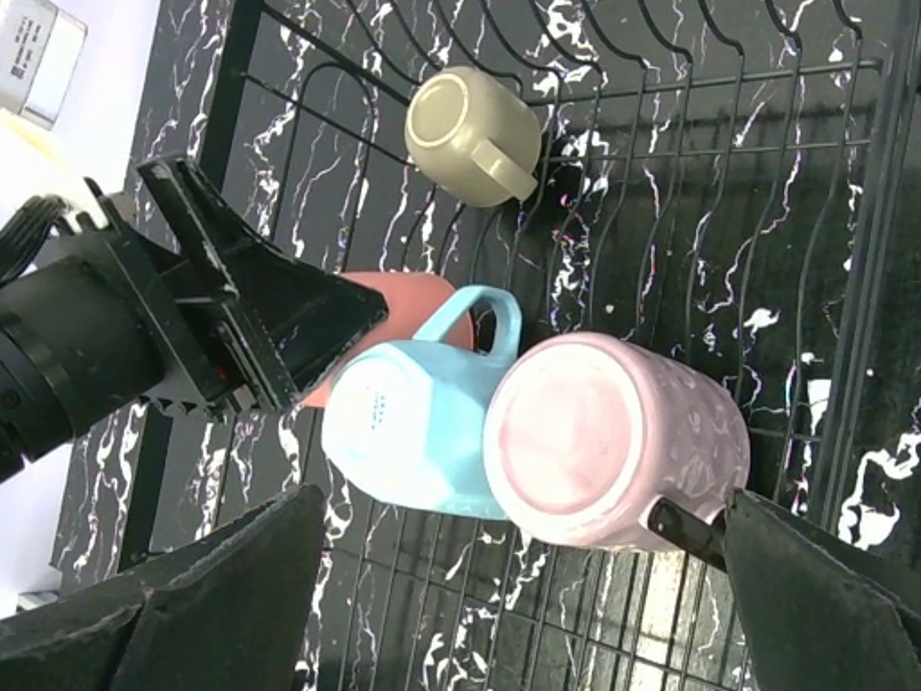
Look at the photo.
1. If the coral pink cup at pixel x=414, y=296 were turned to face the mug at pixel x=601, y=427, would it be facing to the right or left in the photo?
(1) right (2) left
1
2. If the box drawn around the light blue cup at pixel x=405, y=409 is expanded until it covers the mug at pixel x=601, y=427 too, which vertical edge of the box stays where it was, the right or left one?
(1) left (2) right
1
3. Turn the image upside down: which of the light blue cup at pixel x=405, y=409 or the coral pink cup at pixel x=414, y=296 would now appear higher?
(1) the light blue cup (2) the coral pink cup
1
